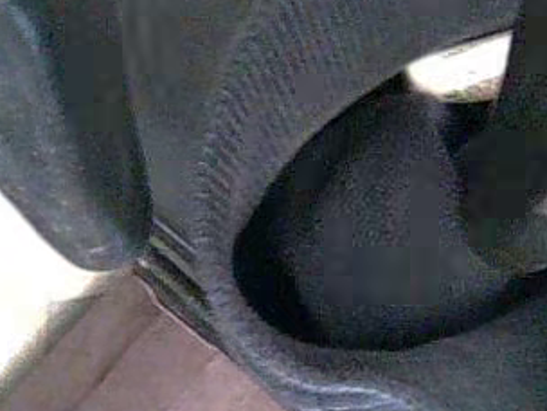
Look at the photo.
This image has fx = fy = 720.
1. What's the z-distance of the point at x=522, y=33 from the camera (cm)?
About 8.4 cm.
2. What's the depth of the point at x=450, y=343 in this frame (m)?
About 0.106 m.
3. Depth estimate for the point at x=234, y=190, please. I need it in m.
About 0.100 m.
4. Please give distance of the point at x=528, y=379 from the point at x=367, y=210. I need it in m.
About 0.034 m.
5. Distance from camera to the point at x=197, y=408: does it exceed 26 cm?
Yes.
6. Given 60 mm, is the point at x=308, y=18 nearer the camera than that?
No.
